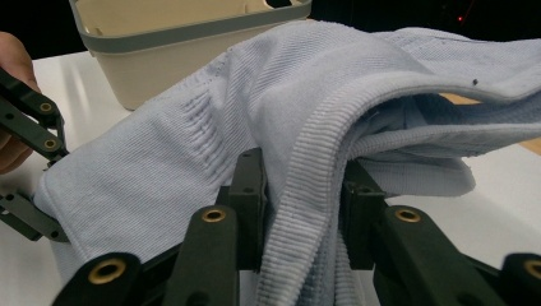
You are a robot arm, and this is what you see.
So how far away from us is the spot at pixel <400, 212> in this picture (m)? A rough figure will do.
About 0.07 meters
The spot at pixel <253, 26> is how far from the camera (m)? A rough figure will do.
About 0.31 meters
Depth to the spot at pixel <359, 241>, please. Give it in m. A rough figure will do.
About 0.07 meters
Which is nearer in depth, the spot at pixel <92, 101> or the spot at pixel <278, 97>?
The spot at pixel <278, 97>
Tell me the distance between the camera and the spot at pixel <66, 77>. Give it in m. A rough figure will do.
About 0.37 meters
